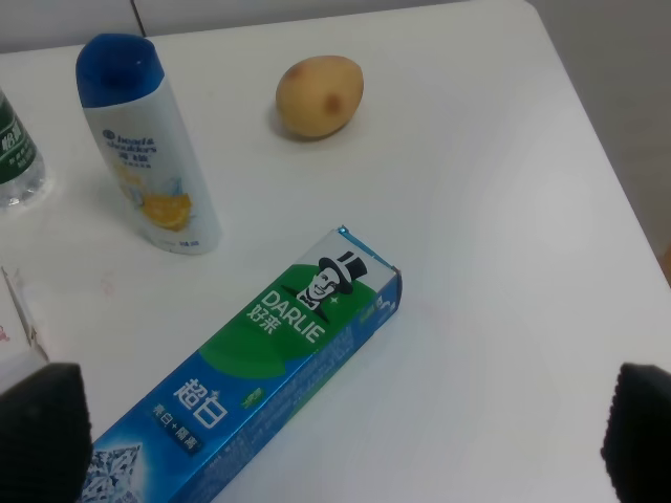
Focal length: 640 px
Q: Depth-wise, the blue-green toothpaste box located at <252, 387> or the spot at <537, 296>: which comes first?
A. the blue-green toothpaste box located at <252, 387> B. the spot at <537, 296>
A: A
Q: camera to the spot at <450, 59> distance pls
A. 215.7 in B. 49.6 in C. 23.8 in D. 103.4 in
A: C
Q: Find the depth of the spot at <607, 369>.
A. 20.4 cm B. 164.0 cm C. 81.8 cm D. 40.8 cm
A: D
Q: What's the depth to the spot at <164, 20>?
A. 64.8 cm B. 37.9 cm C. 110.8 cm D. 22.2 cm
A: A
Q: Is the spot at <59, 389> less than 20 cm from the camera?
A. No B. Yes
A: B
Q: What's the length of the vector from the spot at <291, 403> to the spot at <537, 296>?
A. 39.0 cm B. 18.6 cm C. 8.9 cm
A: B
